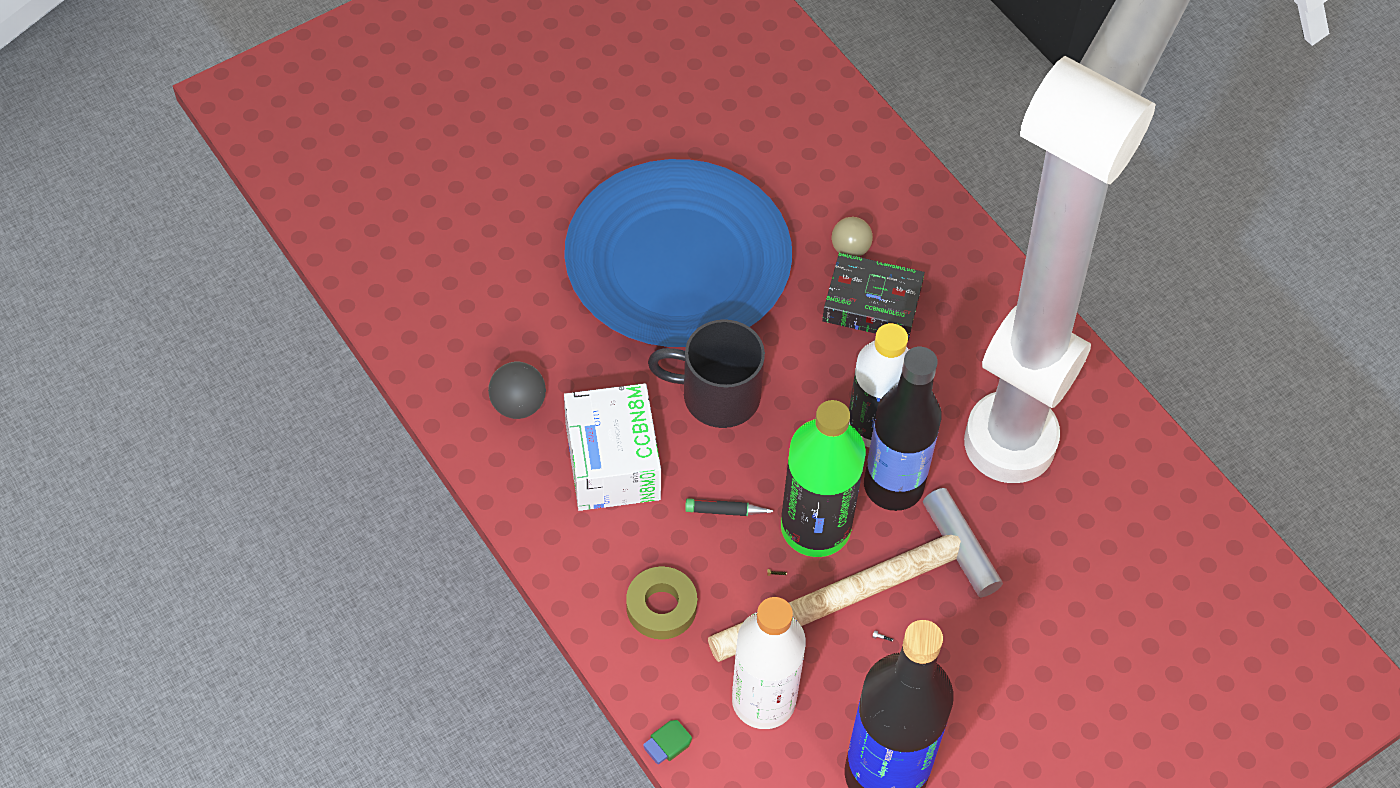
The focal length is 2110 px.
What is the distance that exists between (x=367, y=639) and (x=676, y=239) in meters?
0.779

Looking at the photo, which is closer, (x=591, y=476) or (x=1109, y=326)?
(x=591, y=476)

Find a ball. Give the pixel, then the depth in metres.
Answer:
(517,390), 2.054 metres

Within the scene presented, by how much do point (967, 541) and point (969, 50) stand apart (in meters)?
1.367

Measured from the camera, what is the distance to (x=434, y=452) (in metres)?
2.077

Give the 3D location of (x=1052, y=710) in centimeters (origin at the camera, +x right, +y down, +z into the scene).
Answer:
(32.7, 29.4, 195.3)

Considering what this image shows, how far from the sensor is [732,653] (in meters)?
1.957

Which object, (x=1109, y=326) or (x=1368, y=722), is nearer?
(x=1368, y=722)

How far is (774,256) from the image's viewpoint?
85.99 inches

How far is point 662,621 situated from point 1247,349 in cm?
128.2

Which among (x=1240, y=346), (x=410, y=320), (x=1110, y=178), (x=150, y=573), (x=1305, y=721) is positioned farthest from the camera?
(x=1240, y=346)

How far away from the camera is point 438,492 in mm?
2790

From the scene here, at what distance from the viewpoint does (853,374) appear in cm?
213.4

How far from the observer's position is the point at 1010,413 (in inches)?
78.70

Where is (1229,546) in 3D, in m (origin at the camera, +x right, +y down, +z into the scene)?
(0.514, 0.148, 2.044)

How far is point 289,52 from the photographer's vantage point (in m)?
2.329

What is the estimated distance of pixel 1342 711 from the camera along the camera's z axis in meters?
1.959

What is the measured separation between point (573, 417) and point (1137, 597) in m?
0.567

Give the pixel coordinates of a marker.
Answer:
[723, 507]
